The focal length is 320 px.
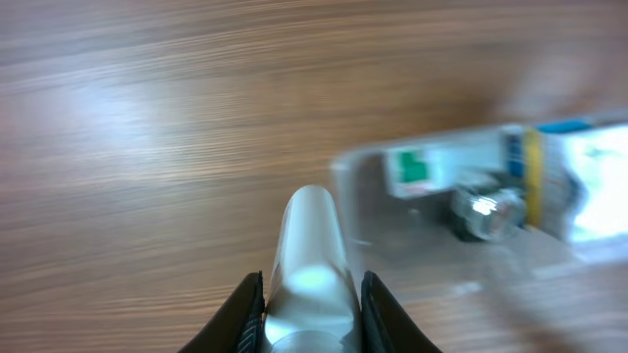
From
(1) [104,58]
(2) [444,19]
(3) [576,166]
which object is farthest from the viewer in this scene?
(2) [444,19]

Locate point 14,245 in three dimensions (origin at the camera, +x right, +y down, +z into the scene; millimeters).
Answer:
(-303, 69, 318)

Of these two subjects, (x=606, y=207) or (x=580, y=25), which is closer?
(x=606, y=207)

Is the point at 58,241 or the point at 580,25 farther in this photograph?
the point at 580,25

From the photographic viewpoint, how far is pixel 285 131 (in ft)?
1.082

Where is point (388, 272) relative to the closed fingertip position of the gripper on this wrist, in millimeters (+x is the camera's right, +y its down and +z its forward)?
(85, 74, 267)

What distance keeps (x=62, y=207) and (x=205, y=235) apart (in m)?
0.144

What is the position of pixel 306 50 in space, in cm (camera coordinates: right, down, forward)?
(-0.8, -12.8, 32.1)

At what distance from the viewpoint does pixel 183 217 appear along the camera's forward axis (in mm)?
331

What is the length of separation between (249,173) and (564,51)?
1.208 feet

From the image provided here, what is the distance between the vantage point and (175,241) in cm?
33.4

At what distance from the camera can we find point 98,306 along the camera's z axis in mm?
334

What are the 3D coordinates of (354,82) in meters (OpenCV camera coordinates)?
(0.042, -0.098, 0.330)

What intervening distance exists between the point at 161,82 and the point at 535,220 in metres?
0.406

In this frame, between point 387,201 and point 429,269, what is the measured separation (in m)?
0.097

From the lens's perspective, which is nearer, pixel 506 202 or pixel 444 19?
pixel 506 202

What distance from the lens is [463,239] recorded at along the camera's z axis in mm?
345

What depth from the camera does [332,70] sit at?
0.326 meters

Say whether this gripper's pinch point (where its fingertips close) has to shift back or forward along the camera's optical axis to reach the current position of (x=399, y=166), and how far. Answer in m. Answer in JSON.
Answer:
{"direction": "forward", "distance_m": 0.219}

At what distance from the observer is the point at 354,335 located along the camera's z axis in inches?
3.20

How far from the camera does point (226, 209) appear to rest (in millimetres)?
335

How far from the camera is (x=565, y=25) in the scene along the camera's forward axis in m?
0.343

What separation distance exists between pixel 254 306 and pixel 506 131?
364 millimetres

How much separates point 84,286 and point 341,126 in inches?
12.52

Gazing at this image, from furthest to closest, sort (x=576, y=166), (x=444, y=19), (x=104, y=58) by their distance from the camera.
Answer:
(x=444, y=19) → (x=104, y=58) → (x=576, y=166)

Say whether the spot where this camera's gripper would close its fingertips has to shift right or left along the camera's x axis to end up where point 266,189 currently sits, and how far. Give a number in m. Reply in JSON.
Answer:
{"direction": "left", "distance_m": 0.050}

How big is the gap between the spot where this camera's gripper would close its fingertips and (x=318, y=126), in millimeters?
253
